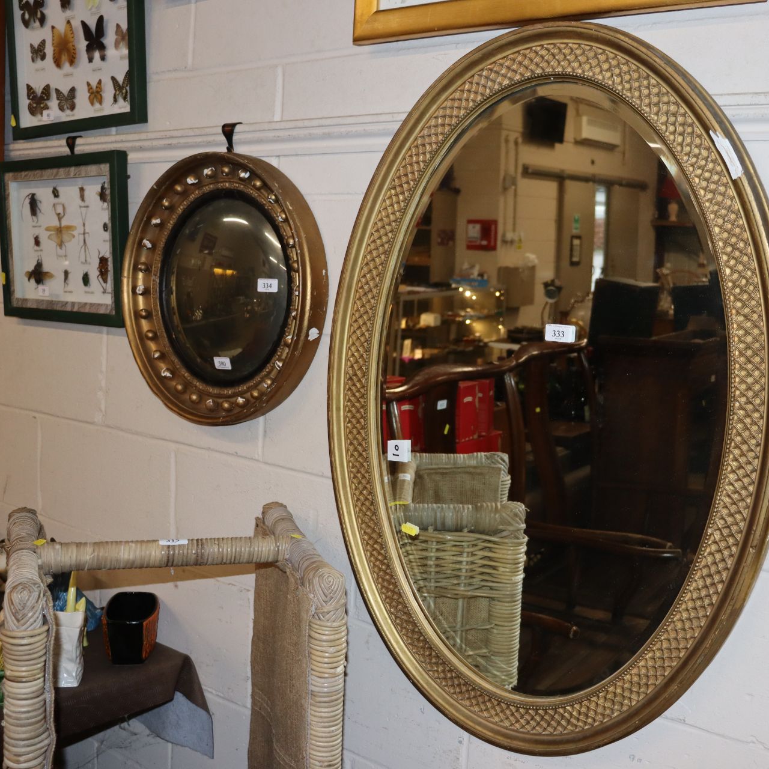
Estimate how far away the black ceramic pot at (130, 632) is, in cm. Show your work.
Edges: (130, 591), (130, 664)
Physical size ≈ 13.7 cm
Size in pixels = 664 − 591 = 73 px
Focal length ≈ 900 px
Distance = focal length × physical size / size in pixels = 900 × 13.7 / 73 = 168.9 cm
